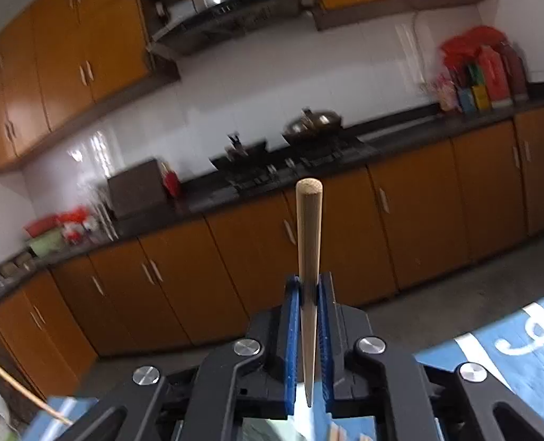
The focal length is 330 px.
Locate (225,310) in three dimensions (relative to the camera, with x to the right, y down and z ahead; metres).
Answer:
(-0.244, 0.460, 1.616)

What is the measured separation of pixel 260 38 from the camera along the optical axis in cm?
173.7

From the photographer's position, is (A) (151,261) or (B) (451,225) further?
(A) (151,261)

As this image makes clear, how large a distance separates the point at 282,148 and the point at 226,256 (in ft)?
2.423

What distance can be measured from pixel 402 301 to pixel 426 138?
810 mm

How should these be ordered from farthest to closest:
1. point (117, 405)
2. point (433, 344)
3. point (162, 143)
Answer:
point (162, 143), point (433, 344), point (117, 405)

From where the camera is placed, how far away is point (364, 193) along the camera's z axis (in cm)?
138.1

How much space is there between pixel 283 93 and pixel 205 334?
144.0cm

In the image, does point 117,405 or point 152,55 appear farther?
point 152,55

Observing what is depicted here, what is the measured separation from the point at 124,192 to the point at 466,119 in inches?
81.73

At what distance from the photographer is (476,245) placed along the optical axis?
55.52 inches

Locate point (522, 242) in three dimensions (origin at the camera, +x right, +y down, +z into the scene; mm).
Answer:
(1421, 152, 1467)

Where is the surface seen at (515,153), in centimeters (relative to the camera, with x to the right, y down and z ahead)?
(117.7, -31.6, 124.2)

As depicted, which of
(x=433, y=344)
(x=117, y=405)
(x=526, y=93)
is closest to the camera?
(x=117, y=405)

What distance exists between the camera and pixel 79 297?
5.582ft

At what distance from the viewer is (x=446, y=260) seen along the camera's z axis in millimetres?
1447

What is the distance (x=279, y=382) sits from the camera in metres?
0.068

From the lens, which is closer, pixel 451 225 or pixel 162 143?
pixel 451 225

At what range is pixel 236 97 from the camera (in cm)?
185.3

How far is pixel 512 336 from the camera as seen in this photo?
36.4cm

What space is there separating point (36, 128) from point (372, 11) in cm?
216.2

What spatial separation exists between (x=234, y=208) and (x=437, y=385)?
140.7 cm

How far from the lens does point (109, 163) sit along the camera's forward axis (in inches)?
80.80
